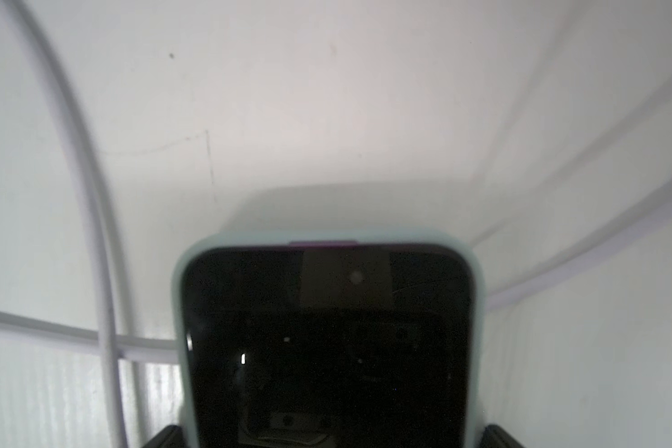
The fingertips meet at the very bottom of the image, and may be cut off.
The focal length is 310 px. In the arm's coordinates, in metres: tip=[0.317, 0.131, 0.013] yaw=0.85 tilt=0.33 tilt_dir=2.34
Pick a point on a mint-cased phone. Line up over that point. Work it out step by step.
Mint-cased phone: at (326, 376)
Going straight down, the gripper lands at: (332, 440)
Offset right in the picture ≈ -0.002 m
Offset up in the picture ≈ 0.025 m
Picture right, in the arm's axes = (cos(yaw), sin(yaw)) = (cos(0.85), sin(0.85)) = (0.660, 0.751)
Picture up, in the arm's axes = (-sin(yaw), cos(yaw)) = (-0.751, 0.660)
Move = offset right * picture right + offset up * picture up = -0.002 * (0.660, 0.751) + 0.025 * (-0.751, 0.660) = (-0.020, 0.015) m
Target = tip + move = (0.317, 0.131) + (-0.020, 0.015) = (0.297, 0.146) m
Length of the move = sqrt((-0.020)^2 + 0.015^2) = 0.025 m
Lined up already (within 0.02 m)? 0.025 >= 0.02, so no
